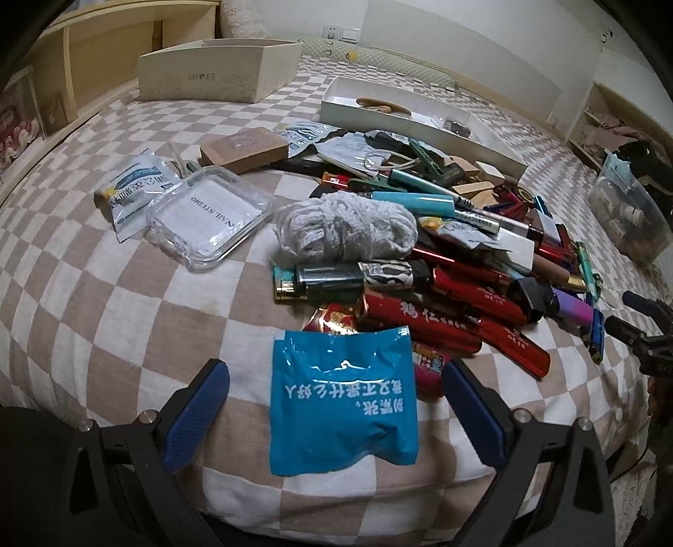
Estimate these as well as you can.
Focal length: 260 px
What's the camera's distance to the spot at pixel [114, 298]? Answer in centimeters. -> Estimated at 10.9 centimeters.
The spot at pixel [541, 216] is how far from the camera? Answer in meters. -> Roughly 0.215 meters.
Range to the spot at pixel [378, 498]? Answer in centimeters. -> Its depth is about 8.5 centimeters.
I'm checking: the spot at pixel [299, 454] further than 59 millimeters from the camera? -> yes
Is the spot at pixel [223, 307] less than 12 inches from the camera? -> yes
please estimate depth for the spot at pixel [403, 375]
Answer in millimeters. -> Around 107 millimeters.
